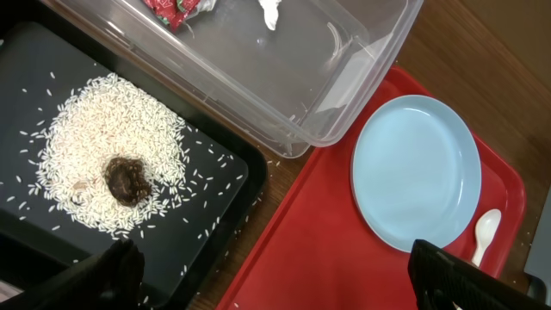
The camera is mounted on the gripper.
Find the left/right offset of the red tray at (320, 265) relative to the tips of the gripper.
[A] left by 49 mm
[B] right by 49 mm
B
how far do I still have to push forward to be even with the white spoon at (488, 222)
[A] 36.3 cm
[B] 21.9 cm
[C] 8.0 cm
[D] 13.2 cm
B
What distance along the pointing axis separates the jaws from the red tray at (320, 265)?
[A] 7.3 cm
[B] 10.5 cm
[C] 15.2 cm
C
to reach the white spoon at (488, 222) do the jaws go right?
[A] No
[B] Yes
B
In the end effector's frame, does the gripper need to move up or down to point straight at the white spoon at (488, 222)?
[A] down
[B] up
A
